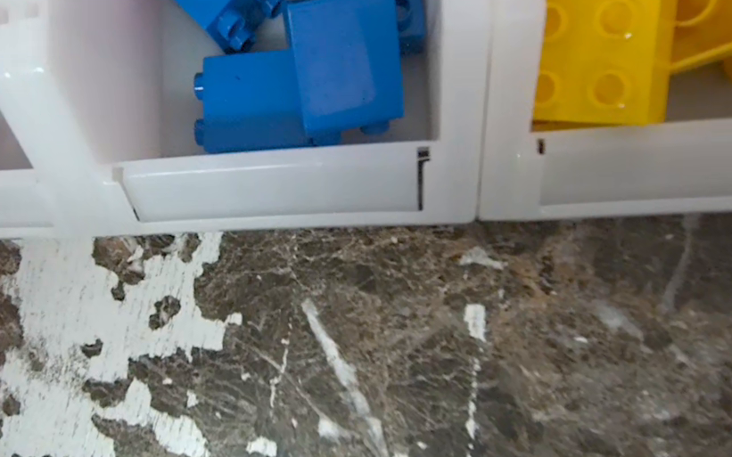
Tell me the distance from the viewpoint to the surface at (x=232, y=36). Its depth is about 7.7 in.
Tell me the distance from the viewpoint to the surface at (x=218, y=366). Its depth is about 8.6 in.
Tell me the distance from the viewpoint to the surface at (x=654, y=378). Its depth is about 8.4 in.
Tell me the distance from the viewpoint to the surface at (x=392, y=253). Its depth is about 8.6 in.
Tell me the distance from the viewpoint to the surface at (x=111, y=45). Its depth is about 7.0 in.
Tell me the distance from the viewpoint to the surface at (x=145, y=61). Its depth is about 8.0 in.
